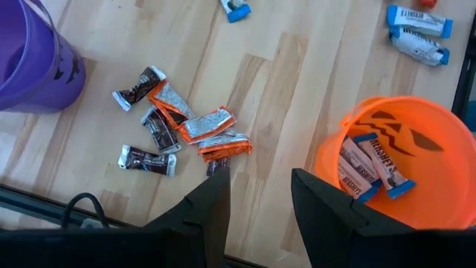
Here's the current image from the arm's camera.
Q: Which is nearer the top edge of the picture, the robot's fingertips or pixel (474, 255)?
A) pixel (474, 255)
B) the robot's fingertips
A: B
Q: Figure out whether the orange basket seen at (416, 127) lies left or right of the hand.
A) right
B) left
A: A
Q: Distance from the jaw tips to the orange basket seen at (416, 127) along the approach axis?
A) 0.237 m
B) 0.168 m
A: B
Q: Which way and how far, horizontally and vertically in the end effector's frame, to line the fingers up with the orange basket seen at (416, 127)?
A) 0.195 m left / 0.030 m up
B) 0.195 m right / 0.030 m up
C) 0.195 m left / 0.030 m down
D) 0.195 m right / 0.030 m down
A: D
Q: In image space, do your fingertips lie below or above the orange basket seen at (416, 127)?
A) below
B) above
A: A
